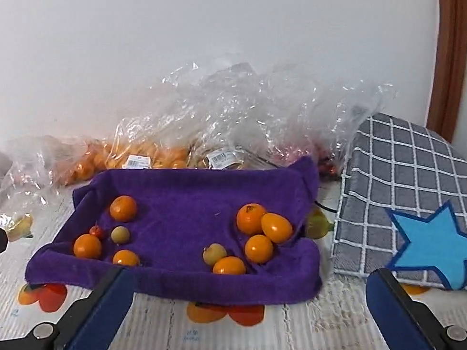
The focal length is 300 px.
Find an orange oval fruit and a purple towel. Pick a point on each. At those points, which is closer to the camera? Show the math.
Orange oval fruit: at (250, 215), depth ≈ 37.2 cm
Purple towel: at (186, 208), depth ≈ 43.8 cm
Depths: 37.2 < 43.8
Closer: orange oval fruit
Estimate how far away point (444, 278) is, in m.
0.278
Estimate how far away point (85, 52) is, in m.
0.496
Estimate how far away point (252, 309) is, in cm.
29.6
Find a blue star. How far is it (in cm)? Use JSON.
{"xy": [434, 245], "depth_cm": 32.1}
